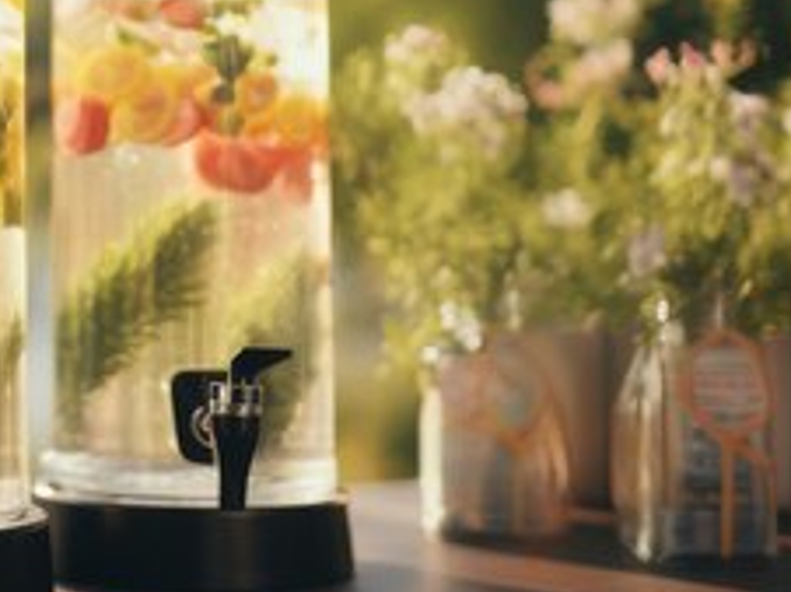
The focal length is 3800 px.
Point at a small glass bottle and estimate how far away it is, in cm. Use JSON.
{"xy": [694, 446], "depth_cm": 186.5}
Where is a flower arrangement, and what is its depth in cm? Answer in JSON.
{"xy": [642, 159], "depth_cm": 203.6}
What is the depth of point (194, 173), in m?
1.773
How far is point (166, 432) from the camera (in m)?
1.777
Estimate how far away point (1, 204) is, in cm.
168.4
